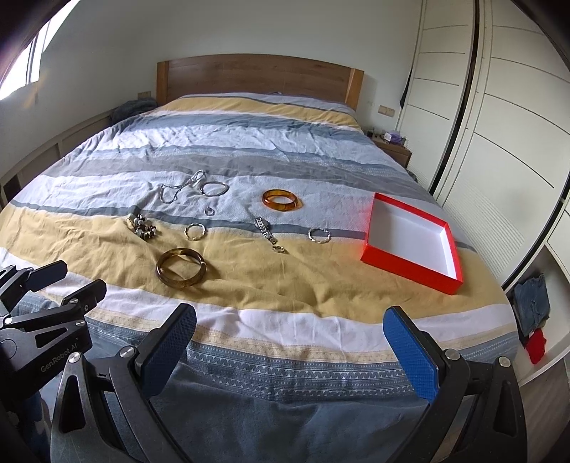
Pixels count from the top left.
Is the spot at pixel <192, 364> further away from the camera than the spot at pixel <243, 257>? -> no
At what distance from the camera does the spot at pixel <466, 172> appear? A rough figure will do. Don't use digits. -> one hundred centimetres
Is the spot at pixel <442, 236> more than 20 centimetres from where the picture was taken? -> yes
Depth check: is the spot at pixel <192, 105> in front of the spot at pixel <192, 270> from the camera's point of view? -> no
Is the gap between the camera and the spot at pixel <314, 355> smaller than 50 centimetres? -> yes
